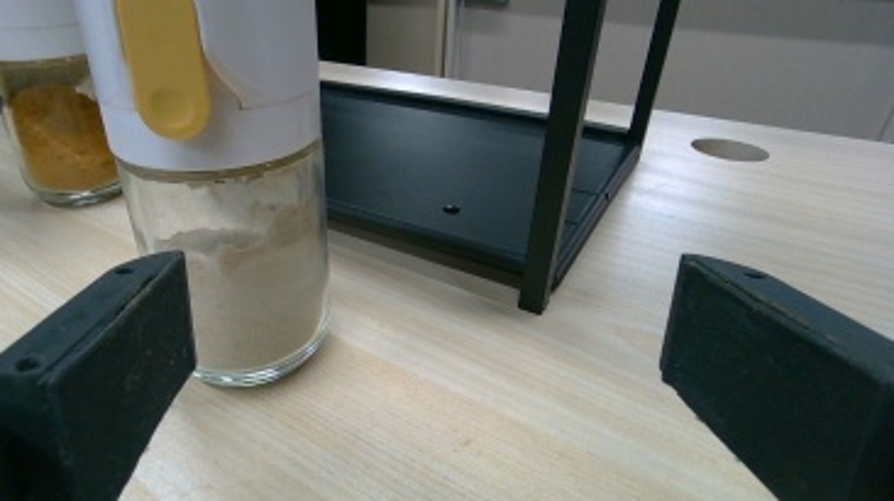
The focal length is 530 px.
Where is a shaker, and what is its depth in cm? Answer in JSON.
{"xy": [199, 15], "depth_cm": 13.8}
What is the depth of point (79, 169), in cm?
33.6
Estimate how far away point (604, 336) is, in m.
0.24
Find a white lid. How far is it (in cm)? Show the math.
Location: (247, 59)
Edge pixels: (90, 62), (315, 57)
Apparent size = √((315 - 90)² + (62 - 57)²) = 225 px
Actual size ≈ 6.5 cm
Distance from the camera = focal length · actual size / apparent size = 530 · 6.5 / 225 = 15.3 cm
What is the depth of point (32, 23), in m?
0.29
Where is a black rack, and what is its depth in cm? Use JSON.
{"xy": [482, 182], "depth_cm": 35.0}
